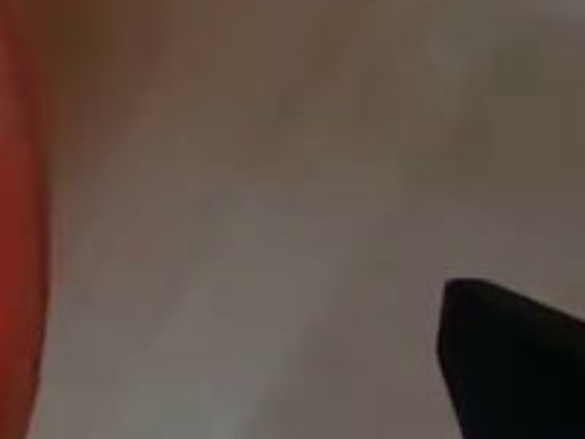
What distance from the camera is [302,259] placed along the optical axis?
155mm

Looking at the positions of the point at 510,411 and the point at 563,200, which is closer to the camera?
the point at 510,411

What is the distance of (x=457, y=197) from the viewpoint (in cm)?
15.2

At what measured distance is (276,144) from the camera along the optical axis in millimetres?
149

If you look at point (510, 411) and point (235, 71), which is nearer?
point (510, 411)

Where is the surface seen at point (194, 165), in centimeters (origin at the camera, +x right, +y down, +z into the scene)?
(-1.6, -0.9, 15.0)

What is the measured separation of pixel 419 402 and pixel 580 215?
39 mm

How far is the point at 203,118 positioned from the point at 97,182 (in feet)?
0.066

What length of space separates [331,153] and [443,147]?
0.016 meters

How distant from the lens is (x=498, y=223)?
0.153 meters

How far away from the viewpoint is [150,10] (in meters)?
0.142

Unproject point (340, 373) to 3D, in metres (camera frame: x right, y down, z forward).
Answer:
(0.007, 0.025, 0.162)

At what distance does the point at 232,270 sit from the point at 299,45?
3.8cm

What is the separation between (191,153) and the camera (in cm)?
14.9

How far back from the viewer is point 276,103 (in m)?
0.147

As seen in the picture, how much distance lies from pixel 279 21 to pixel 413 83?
2.2 centimetres

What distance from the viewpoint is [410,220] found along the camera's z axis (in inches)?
6.02

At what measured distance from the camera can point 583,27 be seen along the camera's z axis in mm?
144

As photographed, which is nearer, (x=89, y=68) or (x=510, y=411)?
(x=510, y=411)

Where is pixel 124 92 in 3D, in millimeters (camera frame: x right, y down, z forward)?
(-26, -20, 146)
